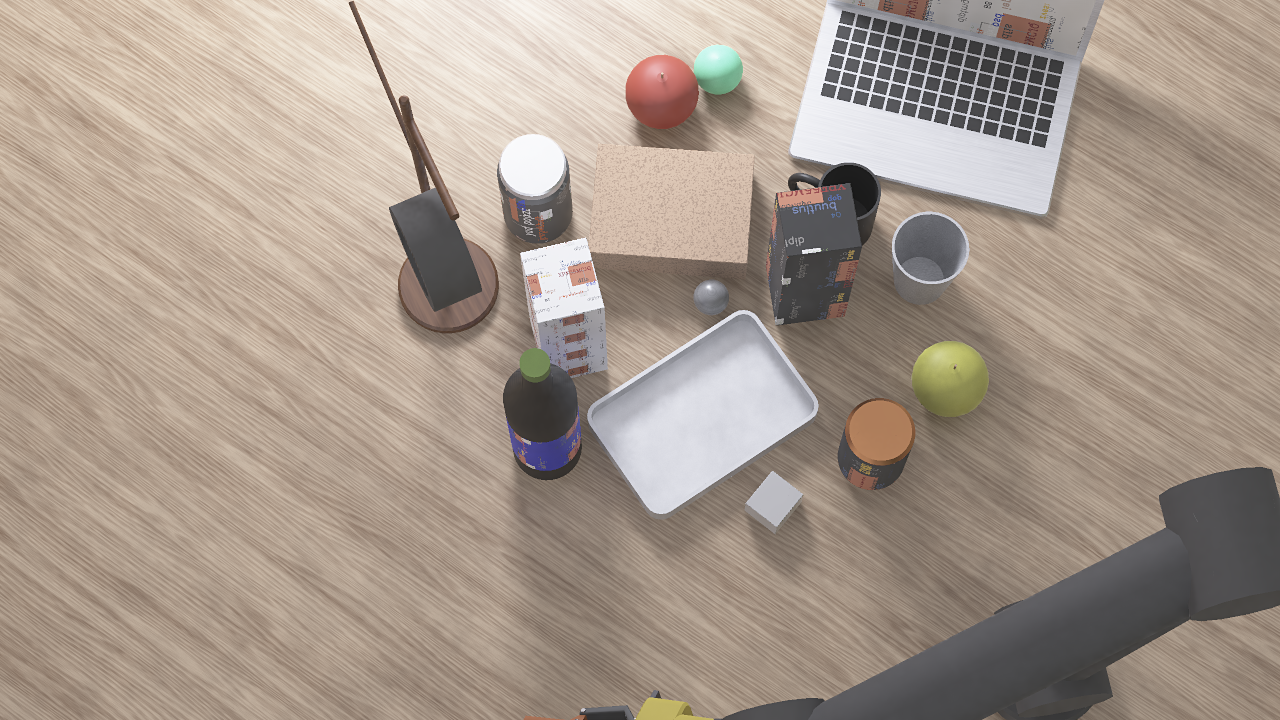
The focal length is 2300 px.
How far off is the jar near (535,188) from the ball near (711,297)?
0.23 m
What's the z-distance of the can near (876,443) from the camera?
2.42 m
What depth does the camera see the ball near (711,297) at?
2.54 m
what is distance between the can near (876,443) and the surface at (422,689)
0.55 m
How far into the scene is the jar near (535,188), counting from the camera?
2.47 m
